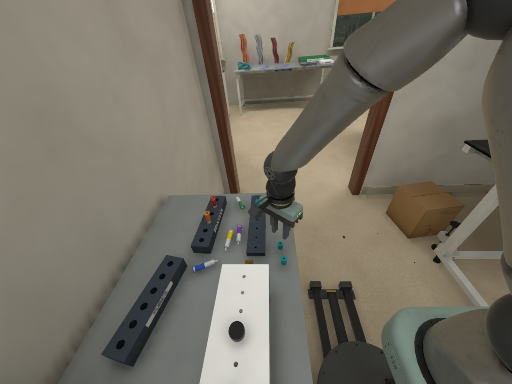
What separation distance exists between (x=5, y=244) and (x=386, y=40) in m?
0.661

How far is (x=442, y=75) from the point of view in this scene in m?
1.331

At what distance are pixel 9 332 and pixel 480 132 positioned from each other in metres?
2.630

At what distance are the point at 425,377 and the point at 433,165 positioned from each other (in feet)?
6.607

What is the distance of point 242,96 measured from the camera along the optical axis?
4498 mm

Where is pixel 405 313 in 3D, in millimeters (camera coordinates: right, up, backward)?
(301, -244, -399)

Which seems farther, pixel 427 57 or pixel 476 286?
pixel 476 286

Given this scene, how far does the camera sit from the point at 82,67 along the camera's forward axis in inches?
20.91

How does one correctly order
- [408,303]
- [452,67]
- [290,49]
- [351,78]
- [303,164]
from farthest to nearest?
[290,49] > [452,67] > [408,303] > [303,164] > [351,78]

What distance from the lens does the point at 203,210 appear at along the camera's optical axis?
0.822m

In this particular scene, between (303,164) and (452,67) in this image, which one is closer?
(303,164)

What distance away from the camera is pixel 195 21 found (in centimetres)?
121.2

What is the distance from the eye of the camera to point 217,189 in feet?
5.953

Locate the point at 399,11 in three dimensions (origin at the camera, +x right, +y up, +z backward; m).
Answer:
(0.127, 0.159, -0.175)

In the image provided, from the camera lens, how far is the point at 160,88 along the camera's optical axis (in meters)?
0.909

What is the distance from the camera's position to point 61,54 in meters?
0.478

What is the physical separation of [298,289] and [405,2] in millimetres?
575

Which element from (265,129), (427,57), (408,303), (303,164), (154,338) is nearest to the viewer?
(427,57)

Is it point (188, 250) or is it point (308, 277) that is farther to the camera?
point (308, 277)

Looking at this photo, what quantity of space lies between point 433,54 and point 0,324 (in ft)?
2.432

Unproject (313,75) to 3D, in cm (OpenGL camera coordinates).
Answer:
(124.1, 251.4, -427.7)

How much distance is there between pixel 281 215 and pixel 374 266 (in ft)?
4.232

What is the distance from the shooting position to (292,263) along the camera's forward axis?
2.001 ft
